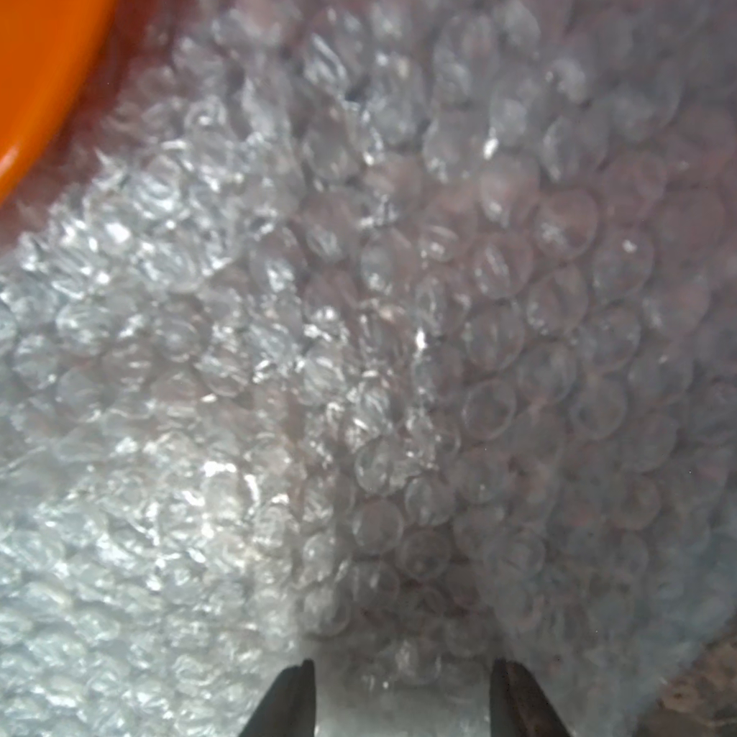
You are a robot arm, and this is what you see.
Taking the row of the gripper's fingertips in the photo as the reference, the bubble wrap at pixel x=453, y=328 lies above it.
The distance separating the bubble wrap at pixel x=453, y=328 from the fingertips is 3 inches.
